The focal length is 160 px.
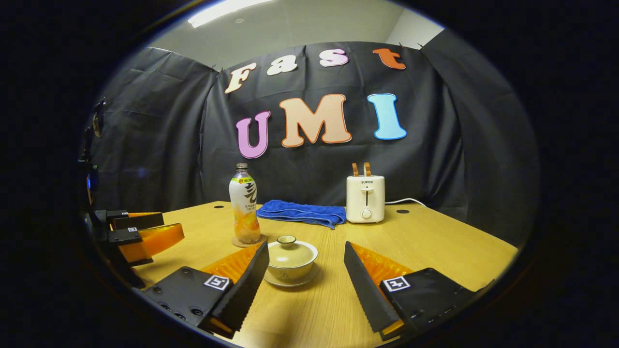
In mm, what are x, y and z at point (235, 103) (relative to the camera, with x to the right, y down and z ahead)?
(-594, -670, 983)

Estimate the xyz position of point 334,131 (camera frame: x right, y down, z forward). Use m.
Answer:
(0.126, -0.291, 0.795)

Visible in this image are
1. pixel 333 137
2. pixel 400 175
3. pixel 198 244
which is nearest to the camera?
pixel 198 244

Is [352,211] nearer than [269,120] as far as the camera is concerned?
Yes

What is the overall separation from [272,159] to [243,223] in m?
0.621

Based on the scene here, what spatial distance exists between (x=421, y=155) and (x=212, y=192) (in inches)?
52.58

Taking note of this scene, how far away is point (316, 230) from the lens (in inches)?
17.08

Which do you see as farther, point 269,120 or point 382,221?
point 269,120

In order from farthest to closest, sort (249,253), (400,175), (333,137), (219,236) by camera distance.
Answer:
(333,137) → (400,175) → (219,236) → (249,253)

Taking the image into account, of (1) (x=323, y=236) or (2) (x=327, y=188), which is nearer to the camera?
(1) (x=323, y=236)

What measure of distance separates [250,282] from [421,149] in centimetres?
81.4

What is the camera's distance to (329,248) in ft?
1.024

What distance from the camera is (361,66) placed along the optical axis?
0.754 m

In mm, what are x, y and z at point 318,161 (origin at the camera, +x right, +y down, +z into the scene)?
(39, -105, 819)

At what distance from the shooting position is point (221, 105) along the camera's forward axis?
101.5 cm

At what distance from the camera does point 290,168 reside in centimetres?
85.3

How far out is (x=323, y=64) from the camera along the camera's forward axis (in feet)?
2.768

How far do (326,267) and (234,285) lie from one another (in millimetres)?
216

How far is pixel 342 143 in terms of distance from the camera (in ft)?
2.581

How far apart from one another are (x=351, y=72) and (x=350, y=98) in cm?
27.1

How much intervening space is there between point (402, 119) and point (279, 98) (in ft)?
2.485

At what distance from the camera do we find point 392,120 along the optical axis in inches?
26.93

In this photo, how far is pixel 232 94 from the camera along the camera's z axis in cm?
100.9
